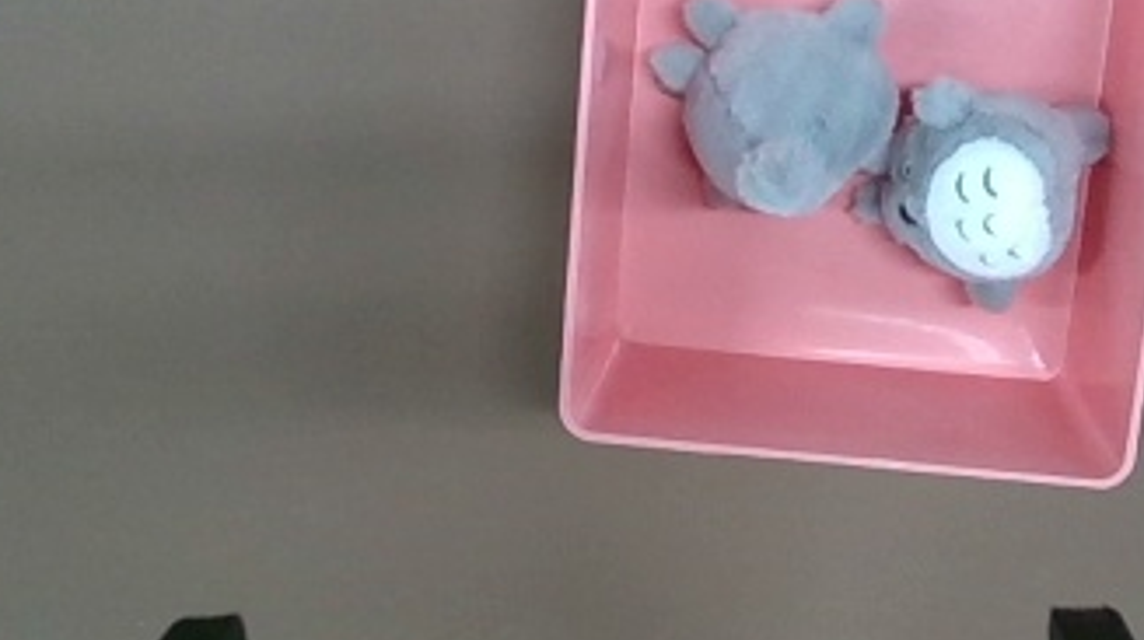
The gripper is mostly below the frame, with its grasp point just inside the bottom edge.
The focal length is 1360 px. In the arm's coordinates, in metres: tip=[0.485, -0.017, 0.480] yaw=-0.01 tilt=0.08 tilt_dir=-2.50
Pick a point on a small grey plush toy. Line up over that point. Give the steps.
Small grey plush toy: at (788, 92)
Going straight down, the gripper lands at: (763, 125)
Gap right in the picture ≈ 0.011 m
Gap up in the picture ≈ 0.012 m
Picture right, in the arm's axes = (cos(yaw), sin(yaw)) = (cos(-0.01), sin(-0.01)) = (1.000, -0.010)
Picture up, in the arm's axes = (-sin(yaw), cos(yaw)) = (0.010, 1.000)
Move = gap right × picture right + gap up × picture up = 0.011 × (1.000, -0.010) + 0.012 × (0.010, 1.000) = (0.011, 0.012) m
Goal = tip + move = (0.485, -0.017) + (0.011, 0.012) = (0.496, -0.005) m
Length of the move = √(0.011² + 0.012²) = 0.016 m
Lined up before moving (within 0.02 m)? 0.016 < 0.02, so yes
